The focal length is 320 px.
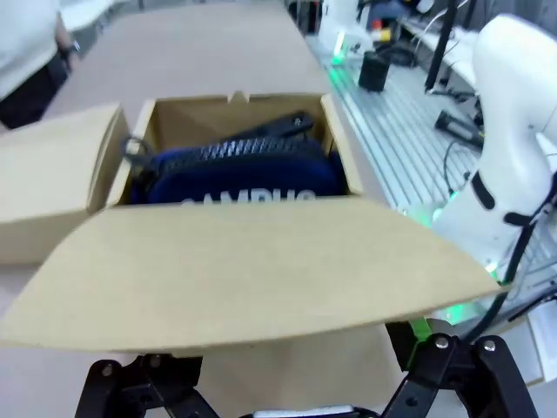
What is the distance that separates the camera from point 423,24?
3.364ft

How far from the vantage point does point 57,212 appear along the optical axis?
252 mm

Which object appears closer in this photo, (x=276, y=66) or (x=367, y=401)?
(x=367, y=401)

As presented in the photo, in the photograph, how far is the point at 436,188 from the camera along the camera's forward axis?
24.21 inches

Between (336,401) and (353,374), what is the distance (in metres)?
0.032

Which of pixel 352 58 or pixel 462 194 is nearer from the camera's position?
pixel 462 194

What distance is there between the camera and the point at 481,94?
30.7cm

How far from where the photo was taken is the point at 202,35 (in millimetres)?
719

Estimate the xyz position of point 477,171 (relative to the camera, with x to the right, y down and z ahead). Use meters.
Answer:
(0.257, -0.054, 0.351)

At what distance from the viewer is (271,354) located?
281 millimetres

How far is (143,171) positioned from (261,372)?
22.9cm

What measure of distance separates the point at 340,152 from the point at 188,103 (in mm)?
212

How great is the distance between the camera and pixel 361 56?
3.023 ft

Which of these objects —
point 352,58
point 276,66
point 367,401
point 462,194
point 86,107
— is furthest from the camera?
point 352,58

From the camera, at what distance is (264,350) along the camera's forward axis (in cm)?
28.3

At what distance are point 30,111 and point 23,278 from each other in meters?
0.496

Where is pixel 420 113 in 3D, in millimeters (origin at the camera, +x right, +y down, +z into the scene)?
(395, -278, 789)
